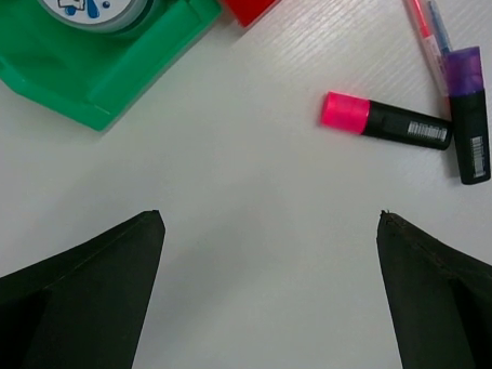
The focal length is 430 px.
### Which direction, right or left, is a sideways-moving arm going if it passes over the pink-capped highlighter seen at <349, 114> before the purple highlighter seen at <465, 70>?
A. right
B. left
A

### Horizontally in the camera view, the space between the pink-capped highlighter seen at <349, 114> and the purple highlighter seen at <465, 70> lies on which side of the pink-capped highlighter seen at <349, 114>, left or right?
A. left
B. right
B

